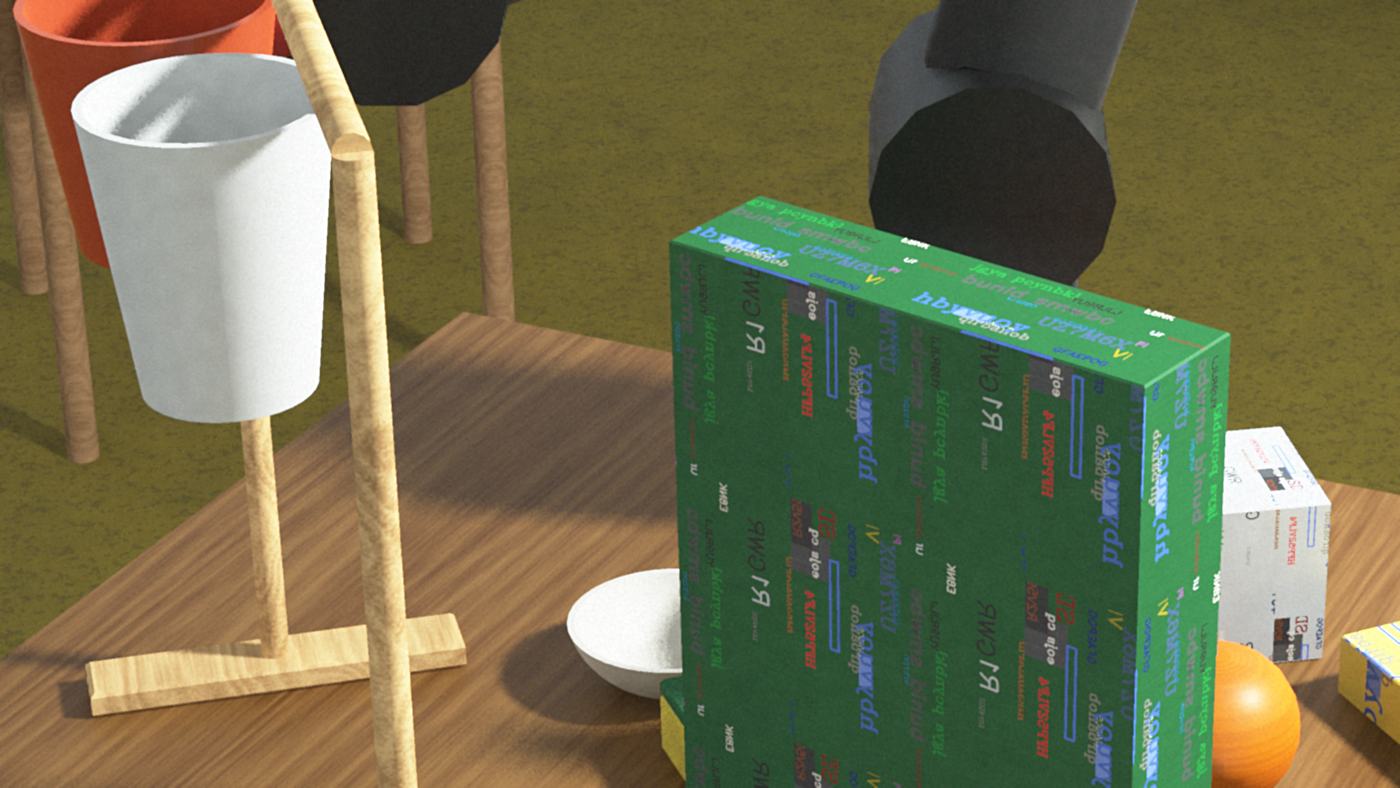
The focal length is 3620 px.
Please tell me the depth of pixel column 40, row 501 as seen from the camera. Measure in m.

3.12 m

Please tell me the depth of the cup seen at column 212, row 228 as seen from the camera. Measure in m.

1.09 m

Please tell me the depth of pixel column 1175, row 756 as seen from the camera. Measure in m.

1.26 m

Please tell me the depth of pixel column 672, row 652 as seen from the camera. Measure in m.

1.56 m

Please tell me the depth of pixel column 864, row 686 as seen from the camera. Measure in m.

1.30 m

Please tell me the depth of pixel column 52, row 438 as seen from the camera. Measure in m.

3.23 m

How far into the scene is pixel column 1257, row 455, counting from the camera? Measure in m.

1.55 m

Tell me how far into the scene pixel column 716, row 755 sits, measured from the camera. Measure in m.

1.37 m

